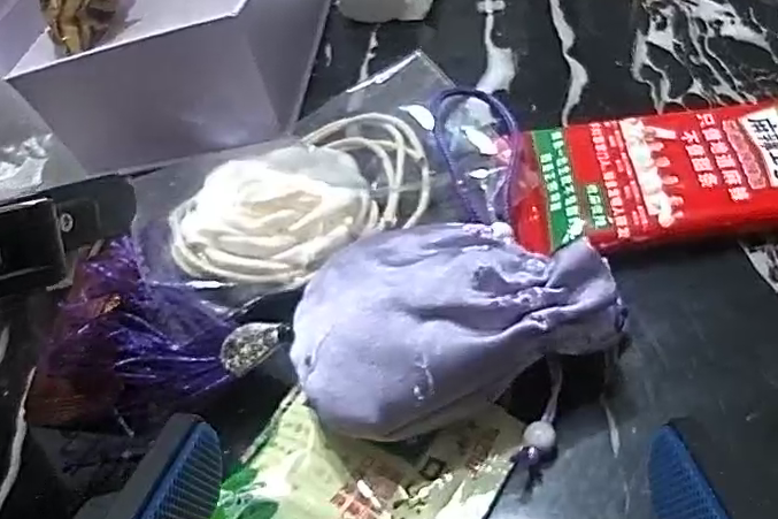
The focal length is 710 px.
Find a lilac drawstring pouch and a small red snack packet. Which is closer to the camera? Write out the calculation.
Lilac drawstring pouch: pixel (421, 322), depth ≈ 15.1 cm
Small red snack packet: pixel (759, 167), depth ≈ 19.7 cm
Depths: 15.1 < 19.7
Closer to the camera: lilac drawstring pouch
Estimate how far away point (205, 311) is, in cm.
19.4
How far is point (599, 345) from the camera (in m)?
0.161
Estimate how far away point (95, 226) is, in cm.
18.6
